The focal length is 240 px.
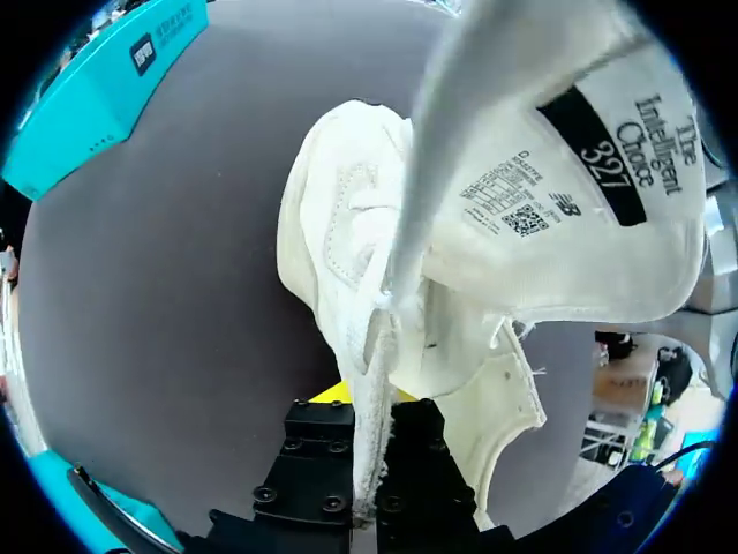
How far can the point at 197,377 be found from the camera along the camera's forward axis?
0.142 metres

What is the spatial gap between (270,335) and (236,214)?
3.83 inches

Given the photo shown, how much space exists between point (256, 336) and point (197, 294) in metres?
0.057

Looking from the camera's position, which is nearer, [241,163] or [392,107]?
[241,163]

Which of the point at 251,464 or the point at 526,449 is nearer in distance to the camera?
the point at 251,464

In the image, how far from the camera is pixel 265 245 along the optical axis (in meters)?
0.170

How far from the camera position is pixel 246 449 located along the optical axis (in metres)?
0.142

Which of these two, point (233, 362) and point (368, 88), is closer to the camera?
point (233, 362)

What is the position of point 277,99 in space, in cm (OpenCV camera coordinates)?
(-9.2, -19.0, 18.8)

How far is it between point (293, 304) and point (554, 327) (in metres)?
0.296

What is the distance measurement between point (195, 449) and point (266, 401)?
0.090m

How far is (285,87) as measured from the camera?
7.58 inches

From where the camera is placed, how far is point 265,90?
187 mm

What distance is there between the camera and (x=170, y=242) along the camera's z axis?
0.150 metres

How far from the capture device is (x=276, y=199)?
17.6 cm

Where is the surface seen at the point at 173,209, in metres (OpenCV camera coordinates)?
(-0.164, -0.062, 0.153)

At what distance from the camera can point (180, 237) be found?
6.01 inches

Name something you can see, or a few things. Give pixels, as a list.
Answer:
- tongue (543,197)
